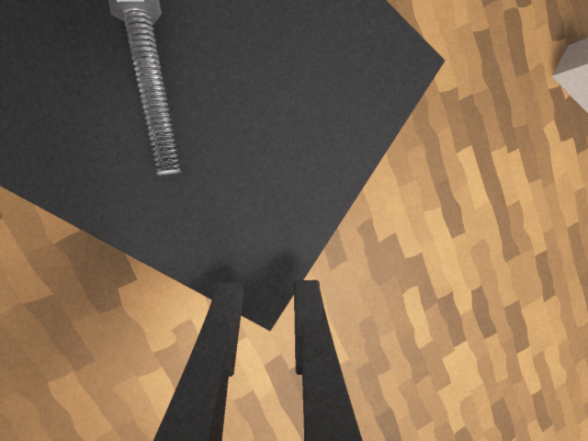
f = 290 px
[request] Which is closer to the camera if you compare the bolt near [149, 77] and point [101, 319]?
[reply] bolt near [149, 77]
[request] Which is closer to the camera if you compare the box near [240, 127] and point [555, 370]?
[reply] box near [240, 127]
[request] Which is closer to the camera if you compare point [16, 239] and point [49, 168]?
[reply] point [49, 168]
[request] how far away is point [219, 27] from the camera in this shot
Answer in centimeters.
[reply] 10.2
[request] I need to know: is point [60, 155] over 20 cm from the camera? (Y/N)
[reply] N
